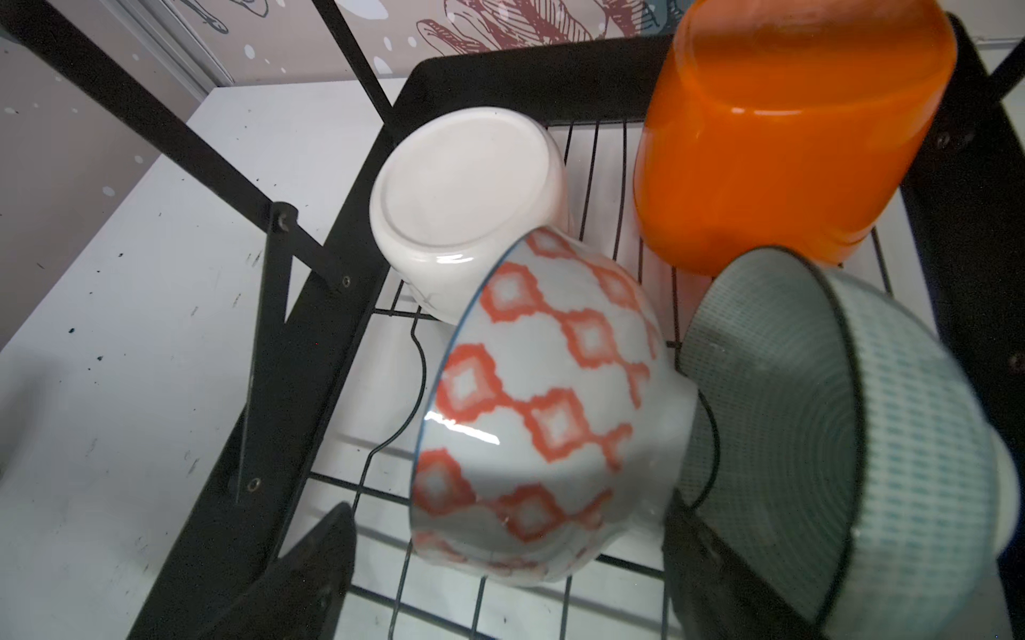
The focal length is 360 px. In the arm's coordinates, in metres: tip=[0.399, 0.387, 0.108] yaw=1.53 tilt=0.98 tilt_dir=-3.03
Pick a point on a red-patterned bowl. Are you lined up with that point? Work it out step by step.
Red-patterned bowl: at (543, 399)
Where the gripper would land if it went straight down: (506, 520)
Gap right in the picture ~ 0.014 m
Gap up in the picture ~ 0.023 m
Picture right, in the arm's axes = (cos(yaw), sin(yaw)) = (cos(1.53), sin(1.53)) = (0.041, 0.999)
Picture up, in the arm's axes = (-sin(yaw), cos(yaw)) = (-0.999, 0.041)
Move = gap right * picture right + gap up * picture up = 0.014 * (0.041, 0.999) + 0.023 * (-0.999, 0.041) = (-0.022, 0.015) m
New position = tip + move = (0.399, 0.387) + (-0.022, 0.015) = (0.377, 0.402) m
Distance to move = sqrt((-0.022)**2 + 0.015**2) = 0.027 m
Lined up (within 0.02 m)? 0.027 >= 0.02, so no
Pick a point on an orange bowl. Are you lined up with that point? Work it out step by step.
Orange bowl: at (777, 127)
Where the gripper would land if it went straight down: (506, 520)
Gap right in the picture ~ 0.097 m
Gap up in the picture ~ 0.111 m
Picture right, in the arm's axes = (cos(yaw), sin(yaw)) = (cos(1.53), sin(1.53)) = (0.041, 0.999)
Picture up, in the arm's axes = (-sin(yaw), cos(yaw)) = (-0.999, 0.041)
Move = gap right * picture right + gap up * picture up = 0.097 * (0.041, 0.999) + 0.111 * (-0.999, 0.041) = (-0.107, 0.101) m
New position = tip + move = (0.399, 0.387) + (-0.107, 0.101) = (0.292, 0.488) m
Distance to move = sqrt((-0.107)**2 + 0.101**2) = 0.147 m
Lined up (within 0.02 m)? 0.147 >= 0.02, so no
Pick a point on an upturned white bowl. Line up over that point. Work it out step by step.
Upturned white bowl: at (466, 193)
Where the gripper would land if it went straight down: (506, 520)
Gap right in the picture ~ -0.023 m
Gap up in the picture ~ 0.130 m
Picture right, in the arm's axes = (cos(yaw), sin(yaw)) = (cos(1.53), sin(1.53)) = (0.041, 0.999)
Picture up, in the arm's axes = (-sin(yaw), cos(yaw)) = (-0.999, 0.041)
Move = gap right * picture right + gap up * picture up = -0.023 * (0.041, 0.999) + 0.130 * (-0.999, 0.041) = (-0.131, -0.018) m
New position = tip + move = (0.399, 0.387) + (-0.131, -0.018) = (0.268, 0.369) m
Distance to move = sqrt((-0.131)**2 + (-0.018)**2) = 0.132 m
Lined up before moving (within 0.02 m)? 0.132 >= 0.02, so no
